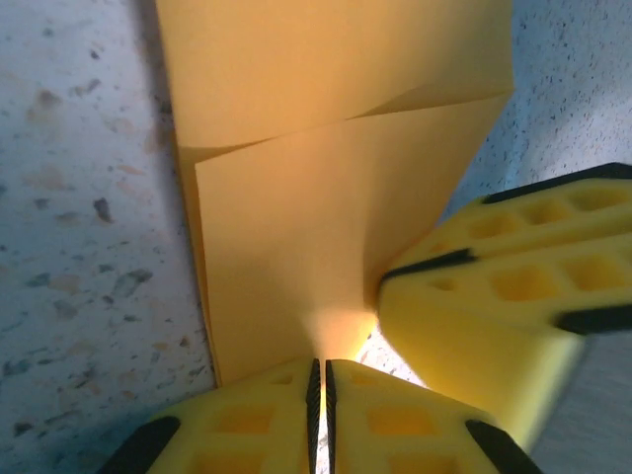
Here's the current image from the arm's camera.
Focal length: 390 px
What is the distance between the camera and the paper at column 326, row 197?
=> 8.0 cm.
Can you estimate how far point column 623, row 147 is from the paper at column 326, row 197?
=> 27.4 cm.
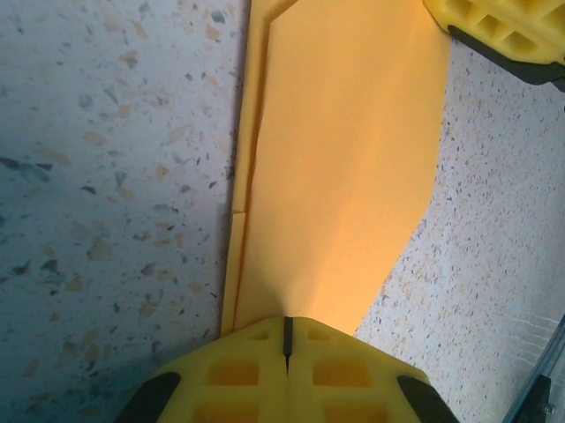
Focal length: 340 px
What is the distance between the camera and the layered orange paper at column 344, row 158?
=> 10.2 cm.
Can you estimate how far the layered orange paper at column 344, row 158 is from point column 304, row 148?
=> 1.7 cm.
